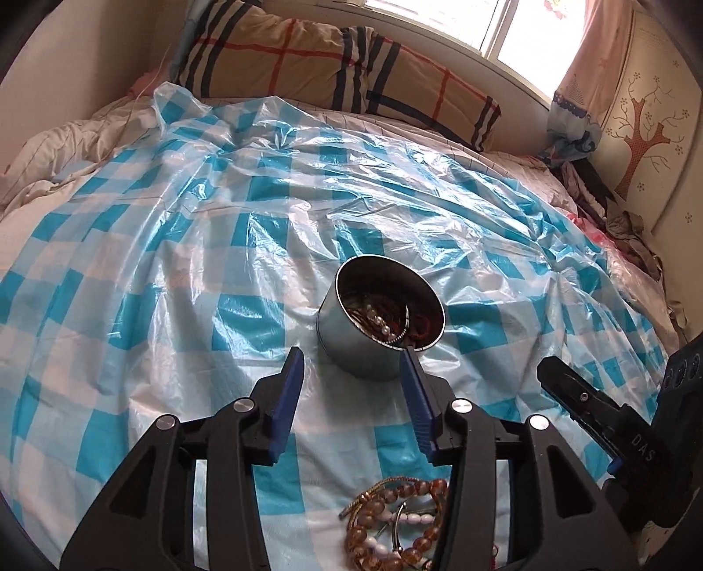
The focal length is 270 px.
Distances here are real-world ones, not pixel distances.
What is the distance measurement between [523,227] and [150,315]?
635 mm

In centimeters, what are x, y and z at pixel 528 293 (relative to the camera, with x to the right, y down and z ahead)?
(23.1, 1.0, 29.4)

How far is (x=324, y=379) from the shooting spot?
0.194 metres

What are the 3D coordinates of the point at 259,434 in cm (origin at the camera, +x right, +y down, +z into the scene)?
(-2.7, 4.4, 6.9)

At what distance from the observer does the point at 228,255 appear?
0.234m

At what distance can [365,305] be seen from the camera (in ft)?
0.817

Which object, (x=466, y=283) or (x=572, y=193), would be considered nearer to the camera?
(x=466, y=283)

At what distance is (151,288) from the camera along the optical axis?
0.605 ft

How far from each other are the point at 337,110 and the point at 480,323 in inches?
30.52

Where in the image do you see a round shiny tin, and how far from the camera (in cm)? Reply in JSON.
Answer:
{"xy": [378, 326], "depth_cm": 23.2}

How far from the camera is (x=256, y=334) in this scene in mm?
194

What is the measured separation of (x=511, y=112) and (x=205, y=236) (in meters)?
1.318

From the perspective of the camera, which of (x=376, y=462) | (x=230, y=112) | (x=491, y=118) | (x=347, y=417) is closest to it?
(x=376, y=462)

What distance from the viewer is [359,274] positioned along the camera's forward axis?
244 millimetres

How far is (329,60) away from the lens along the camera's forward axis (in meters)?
0.620

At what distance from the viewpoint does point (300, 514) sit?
0.117 m

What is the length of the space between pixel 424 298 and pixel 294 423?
0.156 metres

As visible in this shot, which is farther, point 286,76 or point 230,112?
point 286,76
